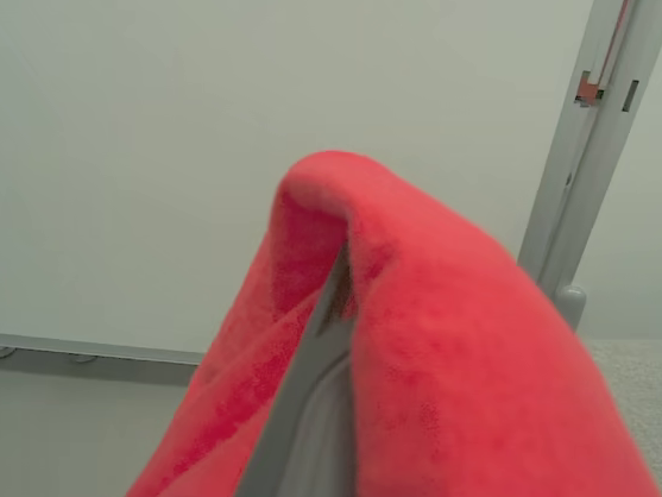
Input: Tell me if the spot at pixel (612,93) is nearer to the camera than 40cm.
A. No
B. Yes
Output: A.
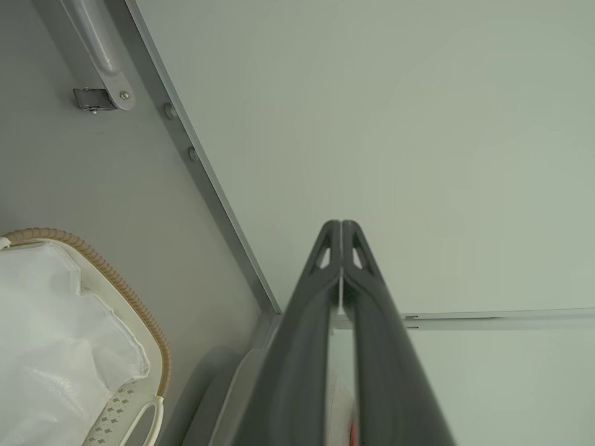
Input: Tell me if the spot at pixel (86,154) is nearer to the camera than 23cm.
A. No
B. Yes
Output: A.
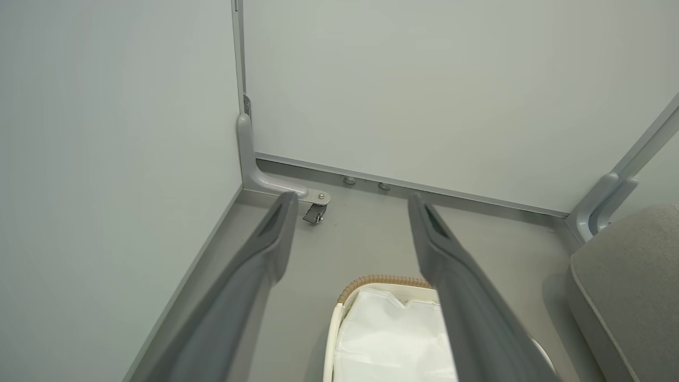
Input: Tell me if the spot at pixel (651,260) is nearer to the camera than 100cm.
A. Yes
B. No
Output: A.
